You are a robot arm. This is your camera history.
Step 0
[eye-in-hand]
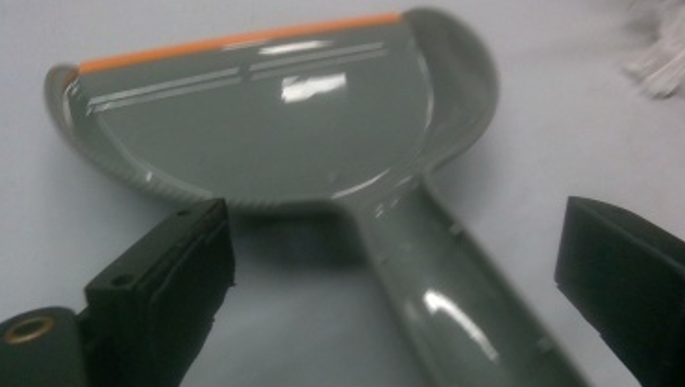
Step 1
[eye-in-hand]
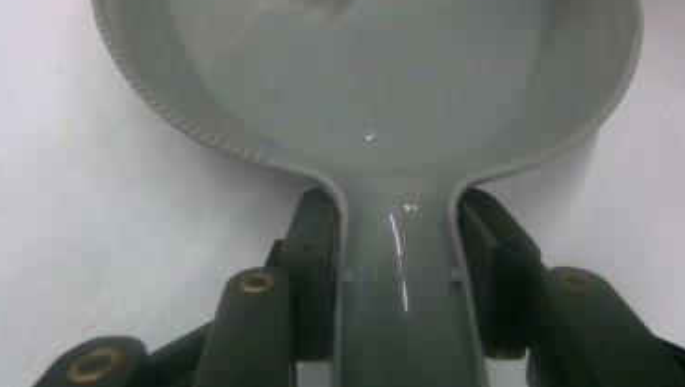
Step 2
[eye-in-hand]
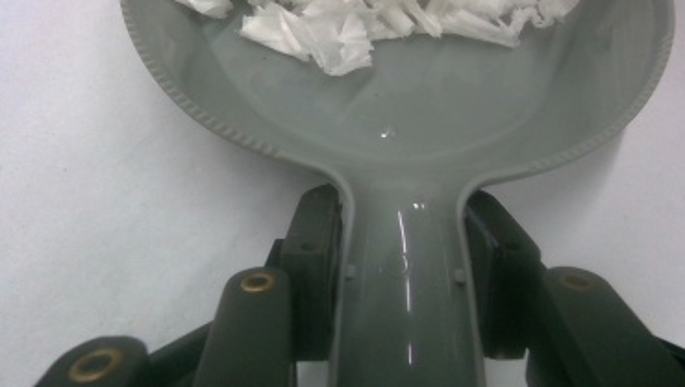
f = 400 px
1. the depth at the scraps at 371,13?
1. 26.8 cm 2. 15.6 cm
2
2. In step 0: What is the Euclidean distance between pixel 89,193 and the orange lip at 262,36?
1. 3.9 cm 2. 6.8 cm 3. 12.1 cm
3
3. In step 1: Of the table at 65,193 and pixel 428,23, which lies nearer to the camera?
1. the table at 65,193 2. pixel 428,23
1
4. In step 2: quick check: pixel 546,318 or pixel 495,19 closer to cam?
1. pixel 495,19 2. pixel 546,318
2
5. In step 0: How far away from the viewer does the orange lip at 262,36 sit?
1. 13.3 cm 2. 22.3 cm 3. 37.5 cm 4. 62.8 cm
2
